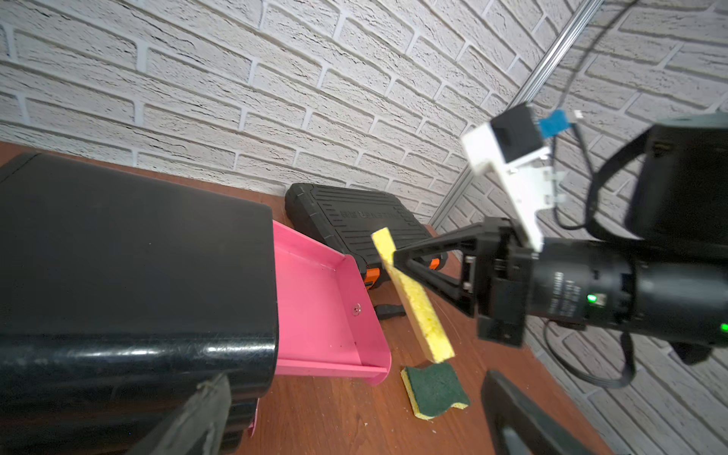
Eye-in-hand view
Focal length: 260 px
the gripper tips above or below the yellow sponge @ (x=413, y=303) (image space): below
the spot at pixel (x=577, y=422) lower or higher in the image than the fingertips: lower
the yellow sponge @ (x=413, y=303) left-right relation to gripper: right
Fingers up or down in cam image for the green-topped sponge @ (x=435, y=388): down
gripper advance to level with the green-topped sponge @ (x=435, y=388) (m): 0.197
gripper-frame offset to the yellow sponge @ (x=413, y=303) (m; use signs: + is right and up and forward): [+0.052, -0.075, +0.125]
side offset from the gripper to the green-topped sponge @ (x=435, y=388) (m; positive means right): +0.123
